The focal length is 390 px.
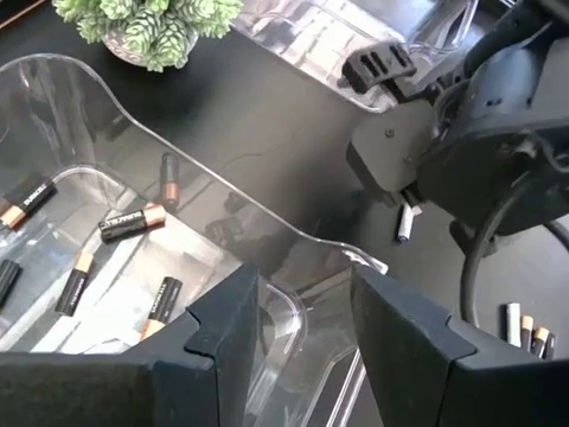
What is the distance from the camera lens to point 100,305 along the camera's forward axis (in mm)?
264

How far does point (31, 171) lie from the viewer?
26.5 cm

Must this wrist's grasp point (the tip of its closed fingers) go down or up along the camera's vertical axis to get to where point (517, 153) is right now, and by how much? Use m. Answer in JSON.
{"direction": "up", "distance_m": 0.044}

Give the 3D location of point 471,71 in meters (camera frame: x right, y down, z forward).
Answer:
(0.107, -0.081, 0.224)

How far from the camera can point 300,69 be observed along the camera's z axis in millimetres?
414

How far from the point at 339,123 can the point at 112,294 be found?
0.27 m

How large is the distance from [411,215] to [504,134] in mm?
237

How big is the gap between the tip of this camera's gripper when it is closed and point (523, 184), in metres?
0.12

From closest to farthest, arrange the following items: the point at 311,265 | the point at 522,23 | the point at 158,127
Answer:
the point at 522,23 < the point at 311,265 < the point at 158,127

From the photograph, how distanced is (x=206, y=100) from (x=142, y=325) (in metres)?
0.21

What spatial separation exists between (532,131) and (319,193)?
223 millimetres

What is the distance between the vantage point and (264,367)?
0.28 metres

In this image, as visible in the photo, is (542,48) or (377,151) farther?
(377,151)

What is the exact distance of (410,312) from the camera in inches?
2.94

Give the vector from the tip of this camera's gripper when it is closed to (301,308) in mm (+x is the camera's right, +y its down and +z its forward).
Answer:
(8, 57, 200)

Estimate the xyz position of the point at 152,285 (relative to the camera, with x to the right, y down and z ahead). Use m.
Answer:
(-0.098, 0.053, 0.280)

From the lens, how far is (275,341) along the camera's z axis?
294mm

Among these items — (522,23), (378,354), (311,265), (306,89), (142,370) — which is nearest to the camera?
(142,370)

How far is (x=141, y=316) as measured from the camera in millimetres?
270

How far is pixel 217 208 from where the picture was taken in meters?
0.27

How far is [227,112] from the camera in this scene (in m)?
0.36

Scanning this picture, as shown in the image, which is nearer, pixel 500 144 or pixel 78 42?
pixel 500 144

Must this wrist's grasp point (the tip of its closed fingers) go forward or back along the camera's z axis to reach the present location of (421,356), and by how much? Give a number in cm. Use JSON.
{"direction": "back", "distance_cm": 4.4}

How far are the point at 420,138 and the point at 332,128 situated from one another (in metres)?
0.17

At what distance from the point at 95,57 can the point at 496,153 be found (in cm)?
33.6

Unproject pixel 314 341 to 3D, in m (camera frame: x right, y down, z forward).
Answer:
(0.024, 0.101, 0.305)

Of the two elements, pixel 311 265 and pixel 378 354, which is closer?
pixel 378 354
